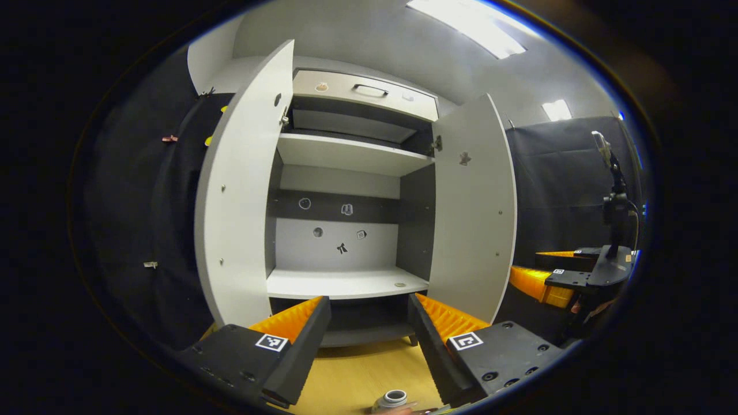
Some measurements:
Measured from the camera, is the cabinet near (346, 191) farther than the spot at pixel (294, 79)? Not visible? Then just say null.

Yes.

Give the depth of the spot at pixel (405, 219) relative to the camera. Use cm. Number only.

73.1

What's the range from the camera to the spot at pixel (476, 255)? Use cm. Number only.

36.6

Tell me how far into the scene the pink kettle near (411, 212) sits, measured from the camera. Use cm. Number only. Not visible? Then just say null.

null

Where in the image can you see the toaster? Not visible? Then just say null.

null

